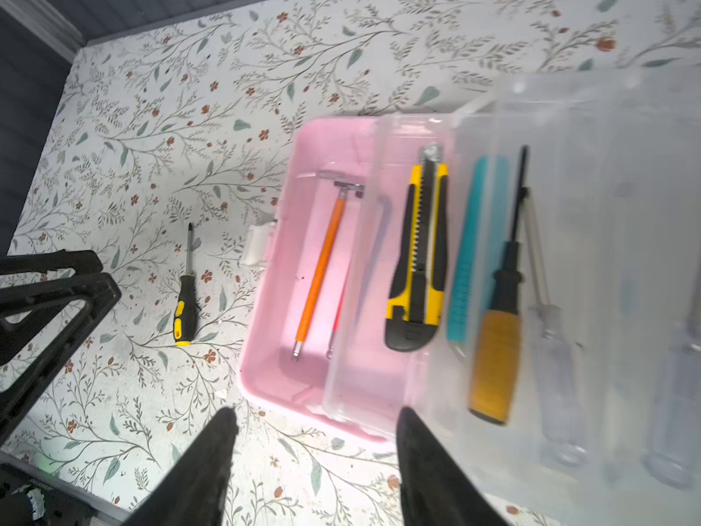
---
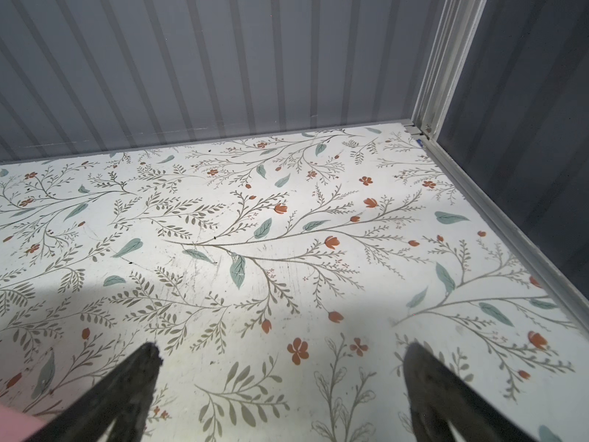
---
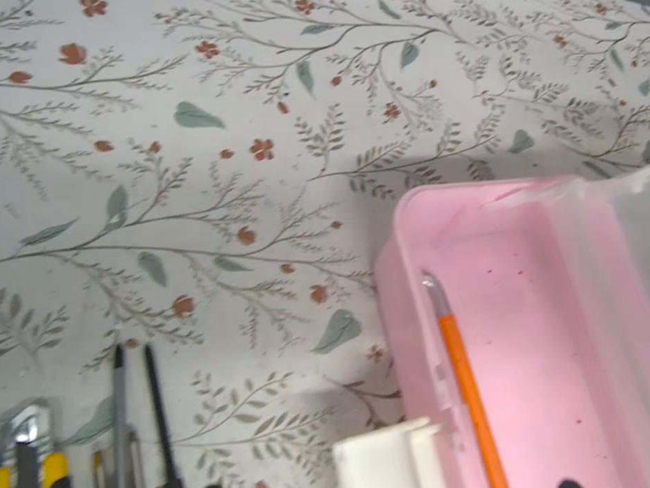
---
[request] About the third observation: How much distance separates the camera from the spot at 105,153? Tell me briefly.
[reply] Estimated at 30.2 cm.
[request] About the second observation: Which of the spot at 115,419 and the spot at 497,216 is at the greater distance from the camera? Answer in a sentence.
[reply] The spot at 497,216 is farther.
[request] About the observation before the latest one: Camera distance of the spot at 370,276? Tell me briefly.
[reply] Looks like 23.2 cm.
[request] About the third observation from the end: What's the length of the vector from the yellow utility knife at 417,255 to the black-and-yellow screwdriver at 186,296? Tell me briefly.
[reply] 28.9 cm
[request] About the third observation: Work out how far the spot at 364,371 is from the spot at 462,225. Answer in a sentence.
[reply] The distance is about 10.9 cm.
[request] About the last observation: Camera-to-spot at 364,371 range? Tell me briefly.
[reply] Looks like 28.6 cm.
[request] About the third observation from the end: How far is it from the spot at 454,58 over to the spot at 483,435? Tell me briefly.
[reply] Around 37.5 cm.
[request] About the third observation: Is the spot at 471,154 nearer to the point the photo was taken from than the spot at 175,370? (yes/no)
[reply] no
